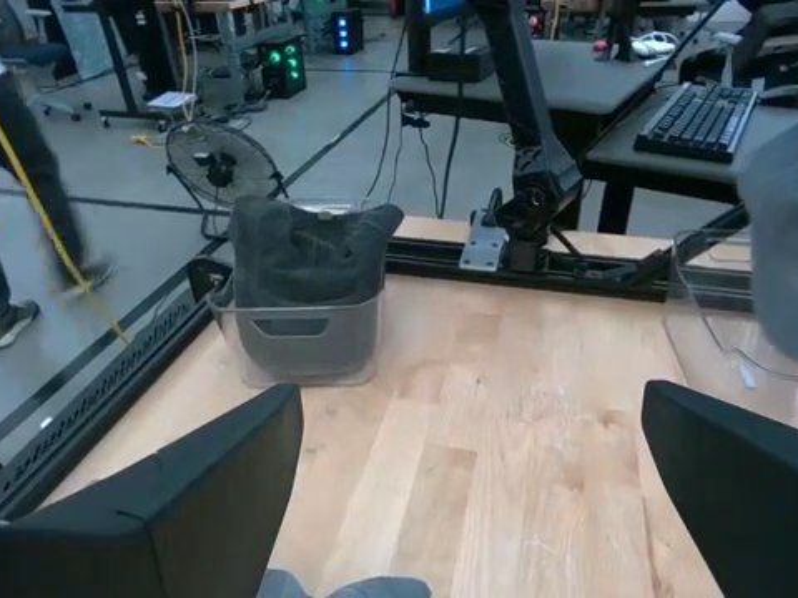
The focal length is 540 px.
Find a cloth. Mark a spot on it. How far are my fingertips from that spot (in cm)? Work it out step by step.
Where the fingertips would meet: at (466, 398), depth ≈ 11.0 cm
Cloth: at (310, 256), depth ≈ 56.7 cm
Ahead = object depth - fingertip depth = 56.7 - 11.0 = 45.7 cm
Right of the fingertips ≈ -12.2 cm
Down from the fingertips ≈ -6.9 cm
Straight-line distance = √(ahead² + right² + down²) = √(45.7² + (-12.2)² + (-6.9)²) = 47.8 cm
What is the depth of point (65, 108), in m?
4.650
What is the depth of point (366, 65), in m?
5.776
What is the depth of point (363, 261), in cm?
55.8
